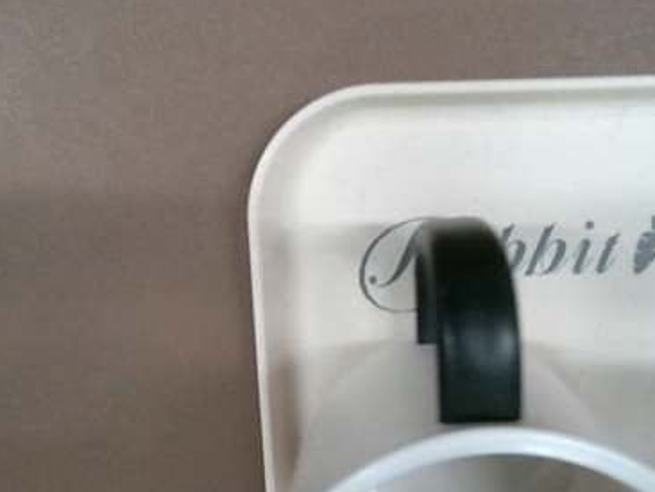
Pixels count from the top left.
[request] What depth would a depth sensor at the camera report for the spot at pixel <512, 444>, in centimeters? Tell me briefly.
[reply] 12.3 centimeters from the camera.
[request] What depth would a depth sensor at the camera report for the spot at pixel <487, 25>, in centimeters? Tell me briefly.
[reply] 19.0 centimeters from the camera.
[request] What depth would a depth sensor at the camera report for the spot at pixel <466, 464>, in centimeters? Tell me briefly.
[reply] 20.4 centimeters from the camera.
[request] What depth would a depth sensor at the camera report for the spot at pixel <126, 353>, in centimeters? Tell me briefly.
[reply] 20.8 centimeters from the camera.
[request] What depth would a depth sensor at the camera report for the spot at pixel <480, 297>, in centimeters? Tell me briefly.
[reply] 13.0 centimeters from the camera.
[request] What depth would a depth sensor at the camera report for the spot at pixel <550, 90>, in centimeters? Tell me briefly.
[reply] 18.4 centimeters from the camera.
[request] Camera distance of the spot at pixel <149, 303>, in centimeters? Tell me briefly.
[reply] Estimated at 20.6 centimeters.
